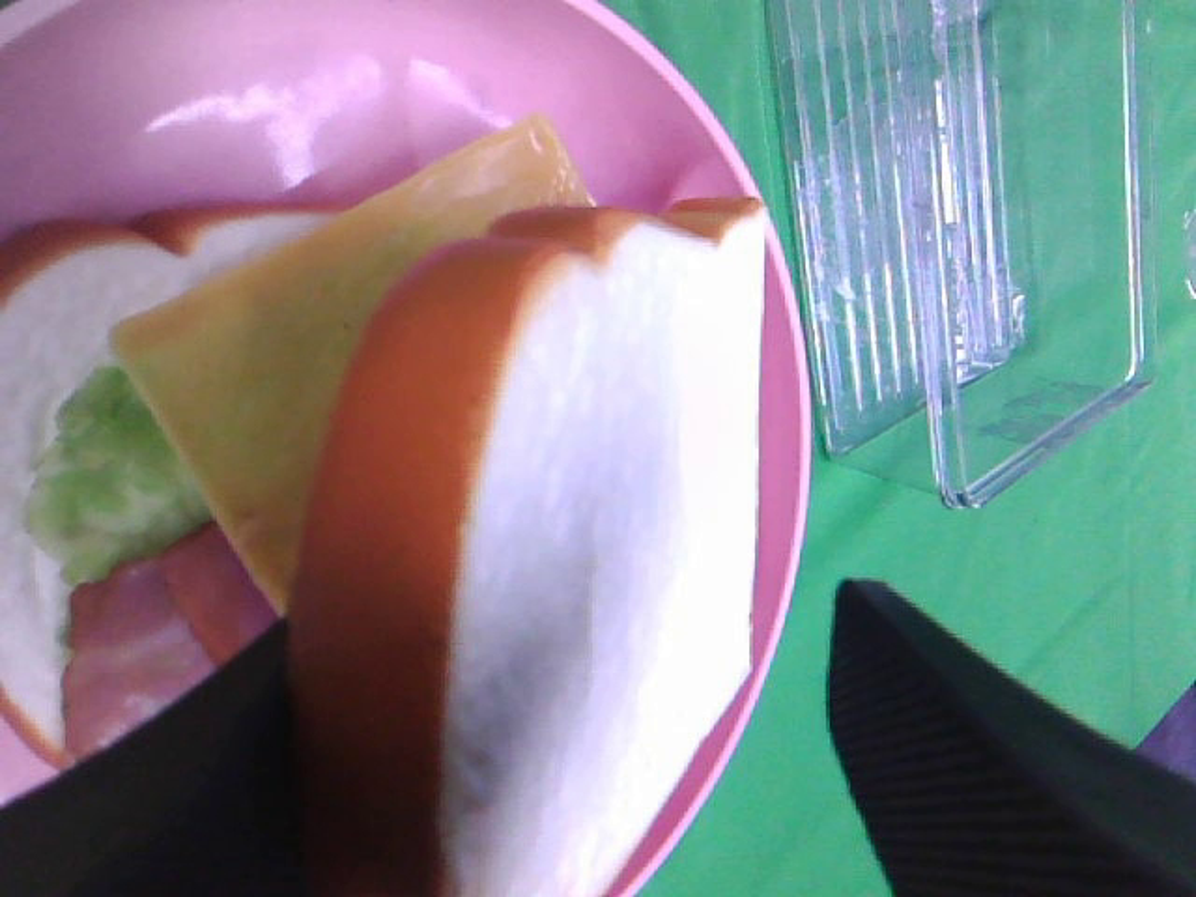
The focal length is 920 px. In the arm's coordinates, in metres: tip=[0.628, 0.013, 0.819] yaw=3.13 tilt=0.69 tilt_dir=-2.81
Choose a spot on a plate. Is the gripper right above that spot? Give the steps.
Plate: pixel (156, 103)
Where the gripper would land: (593, 650)
Offset right in the image ≈ -0.030 m
Offset up in the image ≈ 0.075 m
Image right, in the arm's axes = (cos(yaw), sin(yaw)) = (cos(3.13), sin(3.13)) = (-1.000, 0.012)
Image up, in the arm's axes = (-sin(yaw), cos(yaw)) = (-0.012, -1.000)
Move = offset right · image right + offset up · image up = -0.030 · (-1.000, 0.012) + 0.075 · (-0.012, -1.000) = (0.029, -0.075) m
Target = tip + move = (0.628, 0.013) + (0.029, -0.075) = (0.657, -0.062) m
Distance to move = √(0.029² + (-0.075)²) = 0.080 m
Lined up (within 0.02 m)? 0.080 ≥ 0.02, so no
